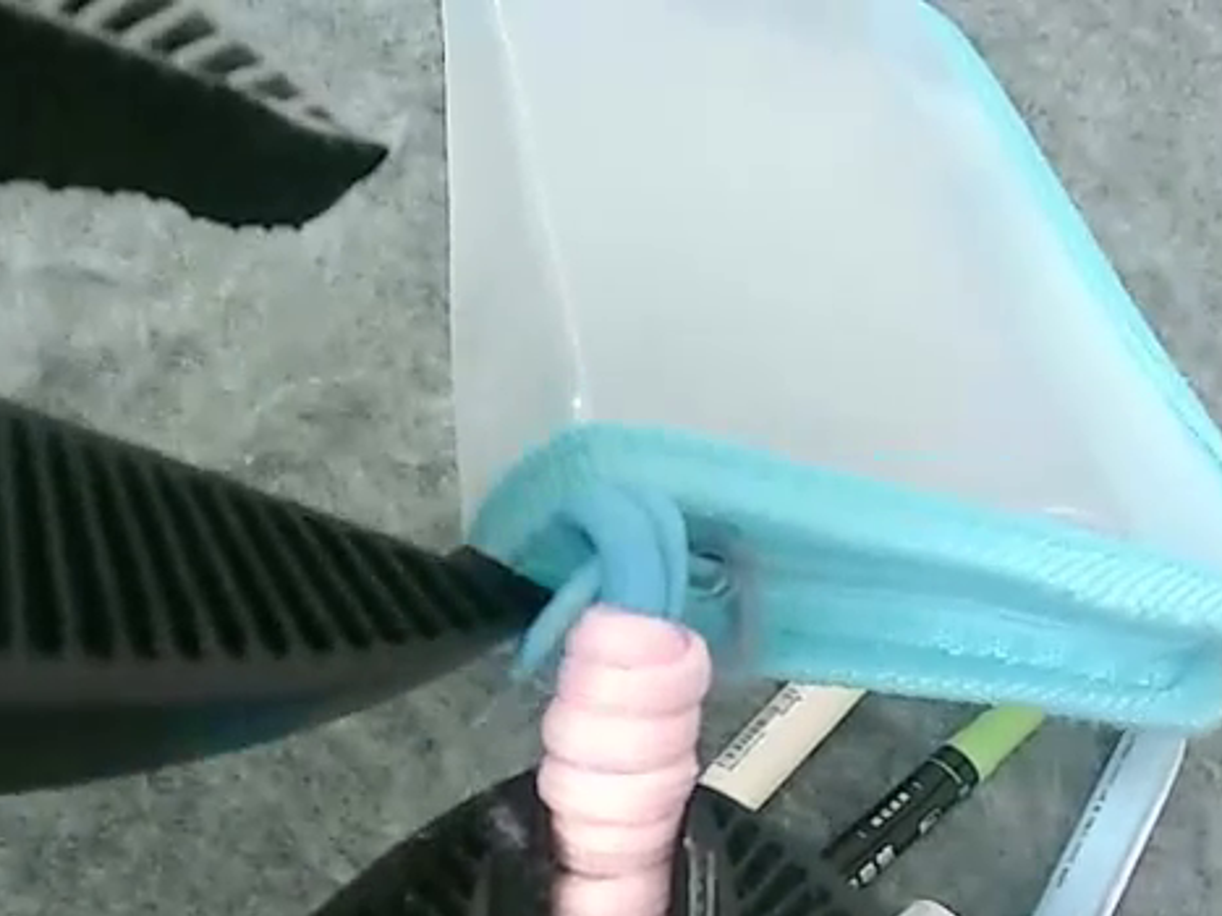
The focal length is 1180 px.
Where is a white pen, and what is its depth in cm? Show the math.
Position in the image: (783, 739)
Edges: (757, 715), (805, 759)
Size in the image = sqrt((805 - 757)^2 + (759 - 715)^2) = 65 px
Real size ≈ 1.2 cm
Distance from the camera = focal length * real size / size in the image = 1180 * 1.2 / 65 = 21.8 cm
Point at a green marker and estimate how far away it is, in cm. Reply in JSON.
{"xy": [948, 778], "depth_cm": 22.9}
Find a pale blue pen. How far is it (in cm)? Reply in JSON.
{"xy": [1084, 904], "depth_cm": 22.9}
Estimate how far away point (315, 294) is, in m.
0.24
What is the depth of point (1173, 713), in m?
0.16
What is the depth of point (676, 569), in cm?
11.7
